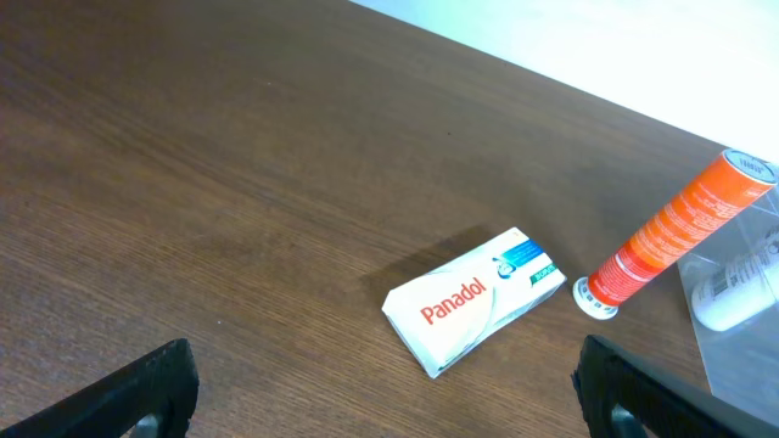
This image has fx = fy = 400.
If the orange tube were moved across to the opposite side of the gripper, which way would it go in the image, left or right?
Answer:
left
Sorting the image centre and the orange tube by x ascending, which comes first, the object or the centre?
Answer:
the centre
